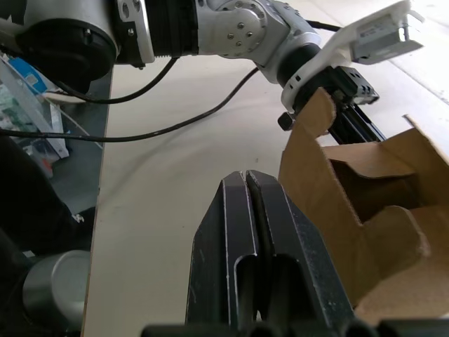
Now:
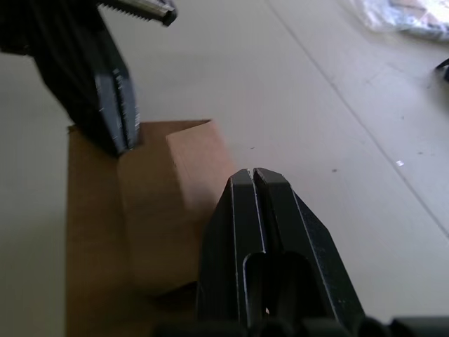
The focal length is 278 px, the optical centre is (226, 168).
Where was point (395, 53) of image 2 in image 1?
out of view
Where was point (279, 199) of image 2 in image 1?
on the gripper
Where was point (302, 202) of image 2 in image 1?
on the gripper
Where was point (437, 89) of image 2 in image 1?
out of view
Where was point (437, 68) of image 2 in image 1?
out of view
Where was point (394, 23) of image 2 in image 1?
out of view
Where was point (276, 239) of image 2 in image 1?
on the gripper
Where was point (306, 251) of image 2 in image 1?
on the gripper
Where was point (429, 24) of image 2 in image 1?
out of view
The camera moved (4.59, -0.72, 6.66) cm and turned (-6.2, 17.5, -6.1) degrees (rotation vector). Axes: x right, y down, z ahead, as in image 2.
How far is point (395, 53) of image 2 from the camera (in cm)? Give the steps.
In image 1: out of view, so can't triangulate
Depth by eye ≈ 34.9 cm
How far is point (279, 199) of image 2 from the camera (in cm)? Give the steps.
In image 1: it moves with the camera, so can't triangulate
Depth by eye ≈ 7.2 cm
